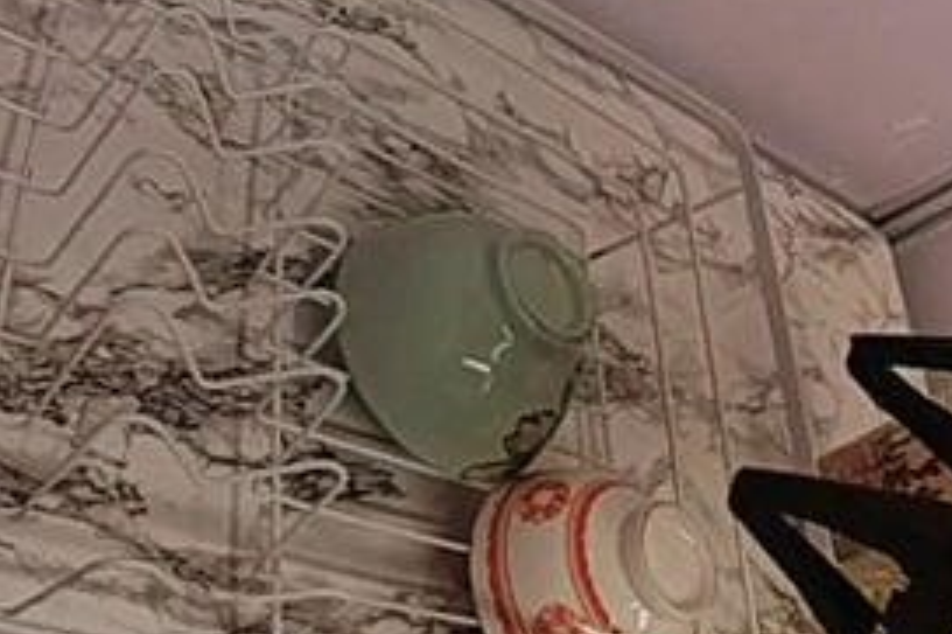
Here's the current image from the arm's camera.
1. Between the small red-and-white patterned bowl at pixel x=596, y=576 and the dish rack at pixel x=68, y=436, which one is actually smaller?
small red-and-white patterned bowl
2. Express, in the camera's frame, the shift needed to bring the smooth pale green cup at pixel x=467, y=331 to the location of the dish rack at pixel x=68, y=436: left/right, up/down, forward/back. [cm] Round it.
13 left / 3 down / 8 back
3. The dish rack at pixel x=68, y=436 stays where it is. Does the small red-and-white patterned bowl at pixel x=596, y=576 need to be moved left or right to reach it?
left
4. Answer down or up: on screen, which way is the smooth pale green cup from the small red-and-white patterned bowl at pixel x=596, y=576?
up
